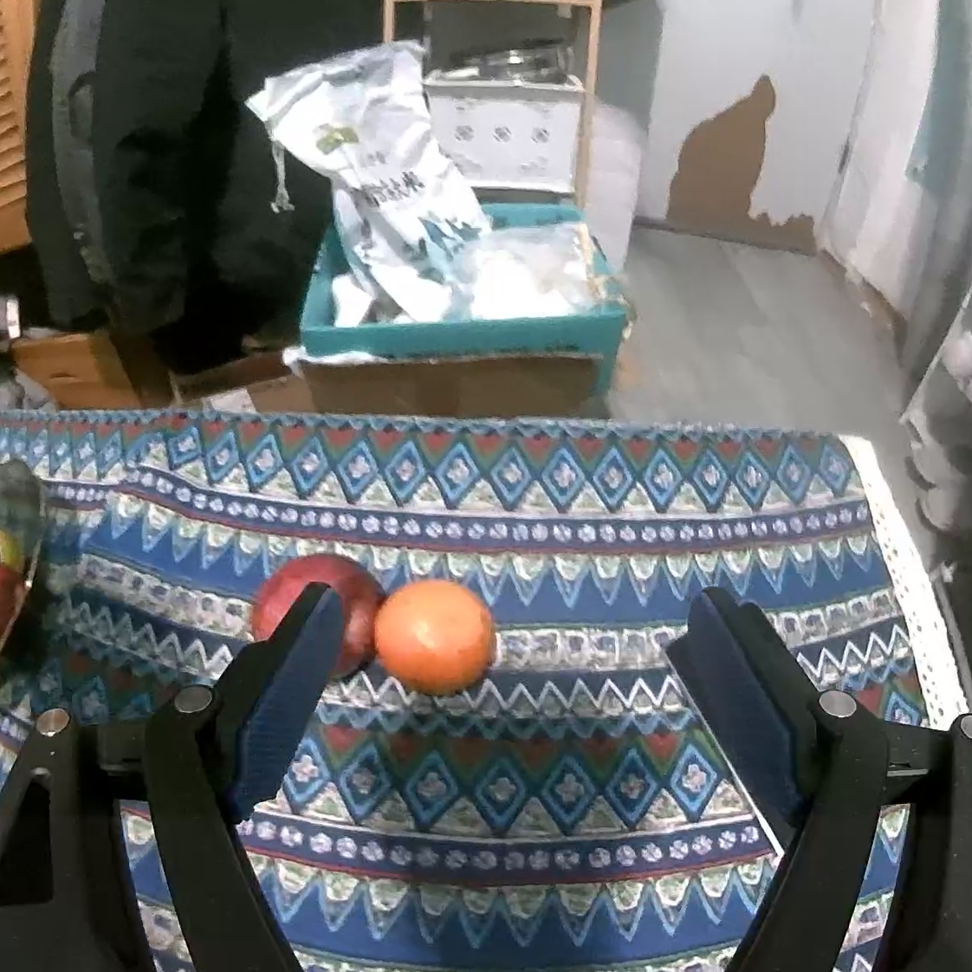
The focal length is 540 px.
For a grab at the centre of this view, which way should the robot correct to get the shoe rack near (959, 428), left or right?
1: left
2: right
=> 2
Would the shoe rack near (959, 428) be on the right or left hand side of a person facing the camera head-on?
1: left
2: right
=> 1
